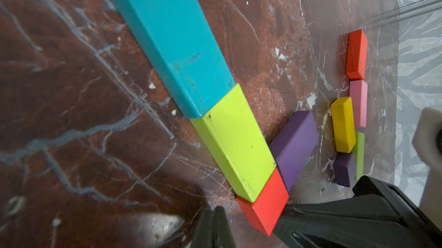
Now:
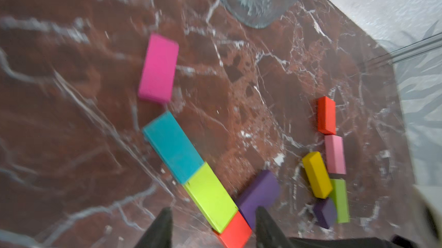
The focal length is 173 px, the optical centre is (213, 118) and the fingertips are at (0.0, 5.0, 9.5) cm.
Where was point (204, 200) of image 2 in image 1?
[232, 149]
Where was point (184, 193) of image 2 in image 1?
[192, 134]
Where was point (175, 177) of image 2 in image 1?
[180, 102]
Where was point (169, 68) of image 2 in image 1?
out of view
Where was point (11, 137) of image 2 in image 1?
out of view
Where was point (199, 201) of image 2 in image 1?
[225, 150]
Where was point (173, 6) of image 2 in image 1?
out of view
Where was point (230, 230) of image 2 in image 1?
[265, 197]
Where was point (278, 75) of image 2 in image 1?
out of view
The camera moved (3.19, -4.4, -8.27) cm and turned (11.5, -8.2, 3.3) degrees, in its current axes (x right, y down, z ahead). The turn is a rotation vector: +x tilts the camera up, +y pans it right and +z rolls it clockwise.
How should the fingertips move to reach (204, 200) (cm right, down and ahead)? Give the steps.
Match in image 1: (232, 149)
Lens distortion: small
Corrected for the turn = (232, 149) rotated by (-11.5, 8.2, -3.3) degrees = (263, 186)
Disparity in x = 263 - 204 = 59 px
Pixels from centre = 263 - 213 = 50 px
Depth = (focal length * move right - pixels from centre * move ahead) / disparity = (173 * 3.19 - 50 * (-8.27)) / 59 = (551.87 - (-413.5)) / 59 = 965.37 / 59 = 16.4 cm
Right of the camera: about -0.8 cm
Down from the camera: about 7.3 cm
From the fingertips = (right, down, depth) - fingertips = (-0.8, 7.3, 16.4) - (0.0, 5.0, 9.5) = (-0.8, 2.3, 6.9) cm
Would the fingertips close on that exact spot? no
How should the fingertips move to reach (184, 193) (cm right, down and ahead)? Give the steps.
Match in image 1: (192, 134)
Lens distortion: small
Corrected for the turn = (192, 134) rotated by (-11.5, 8.2, -3.3) degrees = (219, 170)
Disparity in x = 219 - 184 = 35 px
Pixels from centre = 219 - 213 = 6 px
Depth = (focal length * move right - pixels from centre * move ahead) / disparity = (173 * 3.19 - 6 * (-8.27)) / 35 = (551.87 - (-49.62)) / 35 = 601.49 / 35 = 17.2 cm
Right of the camera: about -2.9 cm
Down from the camera: about 7.0 cm
From the fingertips = (right, down, depth) - fingertips = (-2.9, 7.0, 17.2) - (0.0, 5.0, 9.5) = (-2.9, 2.0, 7.7) cm
Would the fingertips close on that exact spot? no
